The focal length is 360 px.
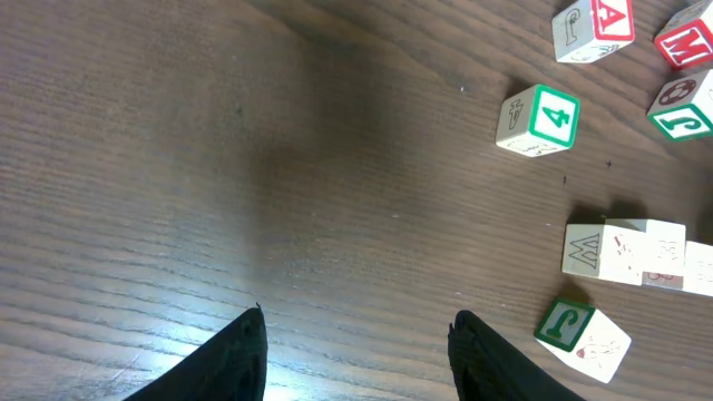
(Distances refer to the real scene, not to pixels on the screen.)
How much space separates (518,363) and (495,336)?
0.011 metres

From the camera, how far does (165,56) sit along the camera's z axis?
177mm

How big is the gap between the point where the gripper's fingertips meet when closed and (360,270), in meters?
0.100

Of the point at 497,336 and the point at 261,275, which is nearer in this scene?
the point at 497,336

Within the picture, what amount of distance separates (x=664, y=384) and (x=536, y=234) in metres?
0.141

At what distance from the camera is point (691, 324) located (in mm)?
249

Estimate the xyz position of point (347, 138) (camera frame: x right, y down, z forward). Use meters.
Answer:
(-0.006, -0.034, 0.197)

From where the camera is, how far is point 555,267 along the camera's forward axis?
8.85 inches

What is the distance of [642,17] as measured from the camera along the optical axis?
0.253 m

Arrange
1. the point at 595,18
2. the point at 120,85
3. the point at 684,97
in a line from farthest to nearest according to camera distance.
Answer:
the point at 684,97 > the point at 595,18 > the point at 120,85

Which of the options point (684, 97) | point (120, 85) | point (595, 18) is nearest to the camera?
point (120, 85)

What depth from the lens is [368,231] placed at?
19.7 cm

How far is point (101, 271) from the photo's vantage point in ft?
0.545

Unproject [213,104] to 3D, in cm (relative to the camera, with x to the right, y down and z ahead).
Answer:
(-7.3, -4.9, 18.2)

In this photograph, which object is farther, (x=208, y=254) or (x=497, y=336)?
(x=208, y=254)

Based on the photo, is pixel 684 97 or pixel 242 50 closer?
pixel 242 50

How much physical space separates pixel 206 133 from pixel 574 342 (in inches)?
8.70

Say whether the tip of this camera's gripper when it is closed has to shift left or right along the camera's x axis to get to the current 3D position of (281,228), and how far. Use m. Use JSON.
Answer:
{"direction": "left", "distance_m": 0.039}

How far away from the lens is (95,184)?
16.7 centimetres

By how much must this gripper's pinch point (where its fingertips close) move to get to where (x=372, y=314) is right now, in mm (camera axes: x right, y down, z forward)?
(8, 28, 100)

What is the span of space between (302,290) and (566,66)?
0.218 metres

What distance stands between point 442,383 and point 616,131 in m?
0.200

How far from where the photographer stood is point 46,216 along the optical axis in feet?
0.531

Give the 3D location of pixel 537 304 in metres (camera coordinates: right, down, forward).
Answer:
(0.109, 0.063, 0.220)

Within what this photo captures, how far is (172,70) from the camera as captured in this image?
17.8 centimetres

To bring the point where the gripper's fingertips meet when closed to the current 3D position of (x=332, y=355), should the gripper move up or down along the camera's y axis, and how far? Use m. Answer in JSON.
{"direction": "down", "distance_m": 0.047}

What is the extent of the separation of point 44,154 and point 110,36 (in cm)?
6.3
